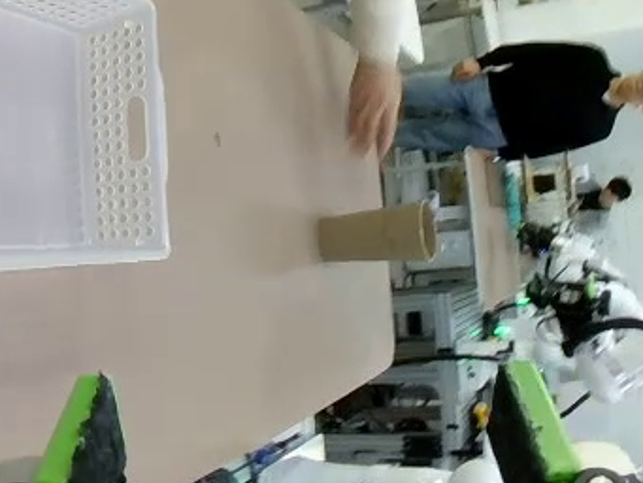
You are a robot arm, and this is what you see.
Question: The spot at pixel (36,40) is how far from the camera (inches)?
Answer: Roughly 19.4 inches from the viewpoint.

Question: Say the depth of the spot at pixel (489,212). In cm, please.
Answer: Estimated at 257.0 centimeters.

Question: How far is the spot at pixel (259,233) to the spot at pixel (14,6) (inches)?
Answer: Roughly 16.5 inches in a straight line.

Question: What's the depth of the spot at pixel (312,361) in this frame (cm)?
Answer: 91.2 centimeters.

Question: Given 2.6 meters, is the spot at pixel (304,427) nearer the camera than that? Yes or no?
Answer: yes

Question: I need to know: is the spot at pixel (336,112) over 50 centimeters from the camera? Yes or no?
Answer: yes

